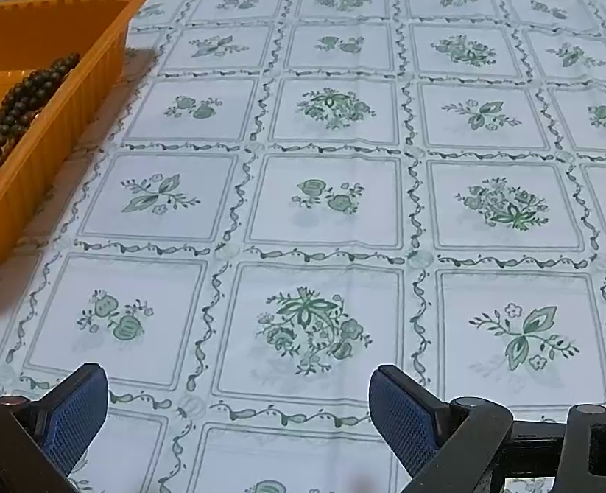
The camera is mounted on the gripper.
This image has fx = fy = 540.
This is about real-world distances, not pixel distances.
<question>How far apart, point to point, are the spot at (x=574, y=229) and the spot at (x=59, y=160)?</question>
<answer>roughly 32.3 centimetres</answer>
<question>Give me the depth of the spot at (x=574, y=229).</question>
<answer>The camera is 28.3 centimetres from the spot at (x=574, y=229).</answer>
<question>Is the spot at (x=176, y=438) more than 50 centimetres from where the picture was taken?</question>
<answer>no</answer>
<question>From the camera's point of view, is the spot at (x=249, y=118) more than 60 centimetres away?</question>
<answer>no</answer>
